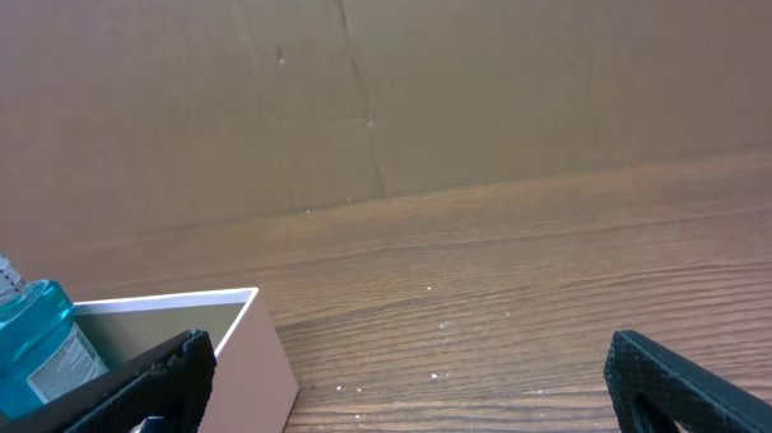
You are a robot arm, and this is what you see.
> you're the gripper. is the bottle near column 49, row 357 less than 150 millimeters from your fingertips?
Options: Yes | No
No
